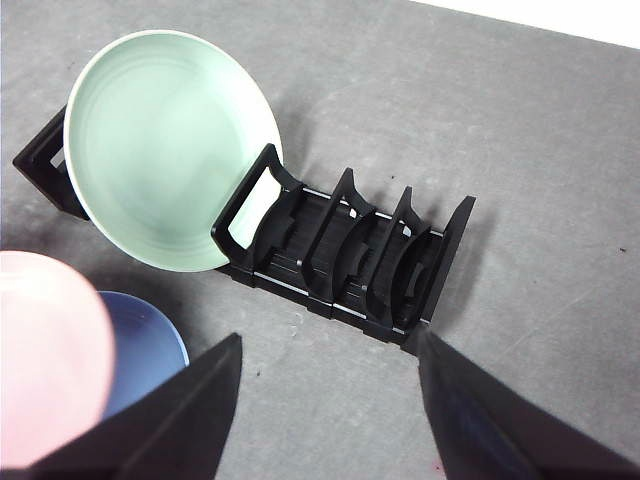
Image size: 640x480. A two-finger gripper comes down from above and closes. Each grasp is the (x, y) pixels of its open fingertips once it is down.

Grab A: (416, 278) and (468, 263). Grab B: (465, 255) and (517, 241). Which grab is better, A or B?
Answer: A

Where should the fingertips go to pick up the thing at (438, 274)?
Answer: [[419, 265], [460, 279]]

